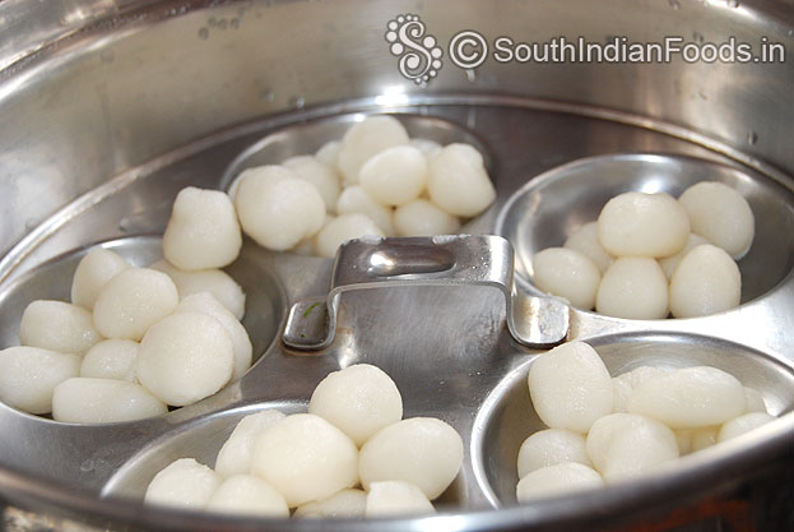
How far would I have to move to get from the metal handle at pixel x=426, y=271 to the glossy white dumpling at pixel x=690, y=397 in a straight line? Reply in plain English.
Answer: Straight-line distance, the metal handle at pixel x=426, y=271 to the glossy white dumpling at pixel x=690, y=397: 0.075 m.
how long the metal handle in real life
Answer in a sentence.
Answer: The estimate for the length of the metal handle is 0.069 m.
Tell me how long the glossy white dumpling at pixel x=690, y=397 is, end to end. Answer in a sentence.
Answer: Along its longest axis, the glossy white dumpling at pixel x=690, y=397 measures 0.026 m.
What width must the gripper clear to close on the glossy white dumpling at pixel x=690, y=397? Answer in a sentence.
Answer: The estimated width of the glossy white dumpling at pixel x=690, y=397 is 0.014 m.
